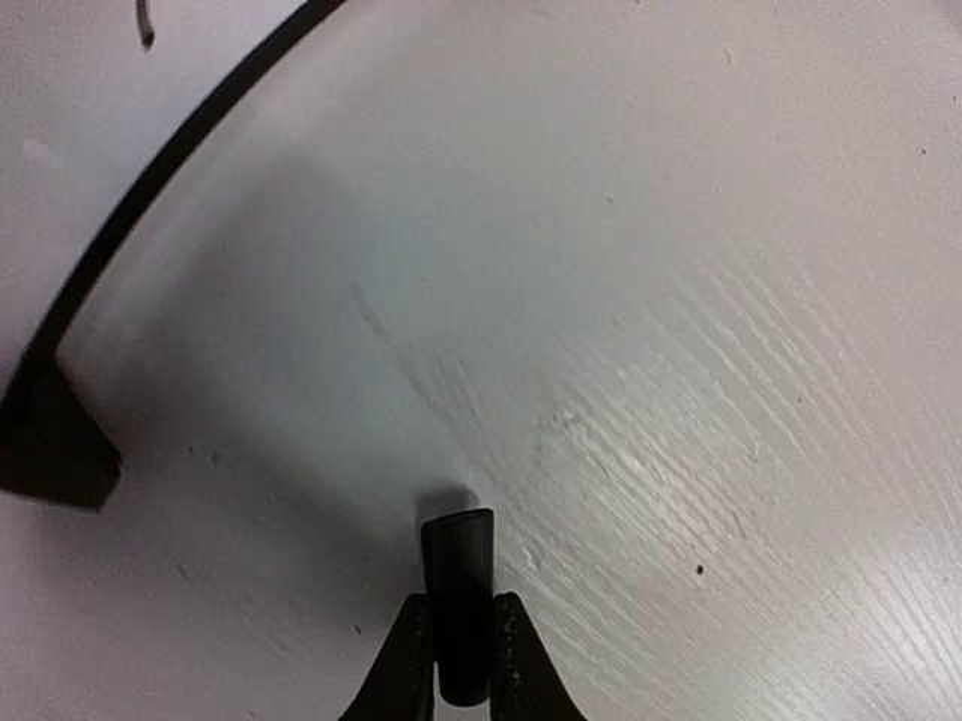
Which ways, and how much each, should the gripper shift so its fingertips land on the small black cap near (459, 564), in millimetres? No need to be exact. left 2 millimetres, up 10 millimetres and forward 4 millimetres
